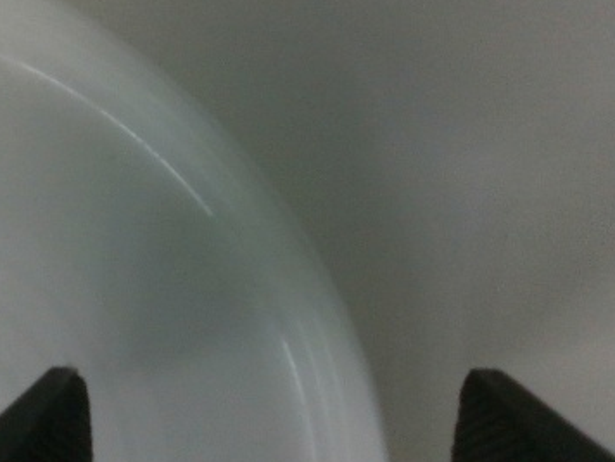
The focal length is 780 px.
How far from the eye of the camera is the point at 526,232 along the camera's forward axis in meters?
0.140

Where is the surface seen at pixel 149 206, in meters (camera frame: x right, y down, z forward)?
(-0.027, -0.004, 0.130)

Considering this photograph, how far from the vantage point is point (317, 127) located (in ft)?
0.443

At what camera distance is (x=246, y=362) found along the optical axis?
0.134 m

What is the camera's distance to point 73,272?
0.132m

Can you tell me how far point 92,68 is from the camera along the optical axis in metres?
0.127

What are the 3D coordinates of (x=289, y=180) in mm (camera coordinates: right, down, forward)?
(-3, -9, 135)

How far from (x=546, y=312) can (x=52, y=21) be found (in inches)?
3.87

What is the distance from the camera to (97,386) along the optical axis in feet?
0.440

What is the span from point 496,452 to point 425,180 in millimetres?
50

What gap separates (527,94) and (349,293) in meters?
0.045

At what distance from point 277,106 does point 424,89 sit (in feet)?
0.083

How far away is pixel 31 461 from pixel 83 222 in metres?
0.051

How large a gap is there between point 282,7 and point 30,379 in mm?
78

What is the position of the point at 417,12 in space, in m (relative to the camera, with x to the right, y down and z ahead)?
(0.018, -0.037, 0.135)

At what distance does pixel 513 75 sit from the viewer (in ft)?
0.451

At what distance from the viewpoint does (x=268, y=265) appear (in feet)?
0.429

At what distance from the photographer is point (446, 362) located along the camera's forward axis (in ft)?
0.462
